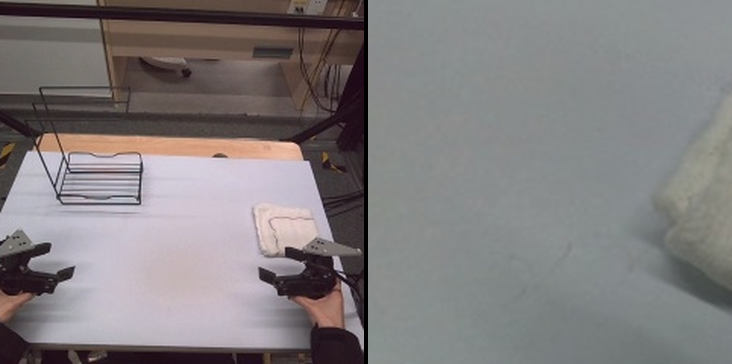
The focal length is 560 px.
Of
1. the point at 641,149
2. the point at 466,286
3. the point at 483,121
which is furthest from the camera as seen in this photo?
the point at 483,121

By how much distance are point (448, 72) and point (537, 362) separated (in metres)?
0.131

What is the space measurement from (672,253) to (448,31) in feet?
0.486

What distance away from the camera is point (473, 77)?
0.732ft

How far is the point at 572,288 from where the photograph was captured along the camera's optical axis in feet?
0.513

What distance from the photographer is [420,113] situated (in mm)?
214

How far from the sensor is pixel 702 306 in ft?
0.486

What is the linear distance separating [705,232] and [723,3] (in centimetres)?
11.2

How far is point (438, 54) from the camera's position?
0.779ft

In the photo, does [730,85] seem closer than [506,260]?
No

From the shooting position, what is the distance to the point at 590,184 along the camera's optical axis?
179 mm

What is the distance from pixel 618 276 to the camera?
0.157 m

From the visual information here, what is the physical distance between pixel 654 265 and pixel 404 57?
14.7 centimetres

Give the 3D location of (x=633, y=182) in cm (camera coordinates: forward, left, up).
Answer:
(17.7, -2.5, 0.0)

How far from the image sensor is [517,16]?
0.807ft

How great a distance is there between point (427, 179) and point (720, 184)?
3.72 inches

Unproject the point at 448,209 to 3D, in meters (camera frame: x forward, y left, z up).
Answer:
(0.181, 0.034, -0.009)

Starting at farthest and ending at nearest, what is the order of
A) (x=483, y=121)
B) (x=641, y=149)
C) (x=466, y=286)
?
(x=483, y=121), (x=641, y=149), (x=466, y=286)

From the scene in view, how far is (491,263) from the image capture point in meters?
0.165

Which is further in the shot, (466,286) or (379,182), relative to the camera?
(379,182)

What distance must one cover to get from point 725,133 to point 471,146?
3.33 inches

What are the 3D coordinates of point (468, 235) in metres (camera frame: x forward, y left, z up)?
(0.173, 0.026, -0.017)
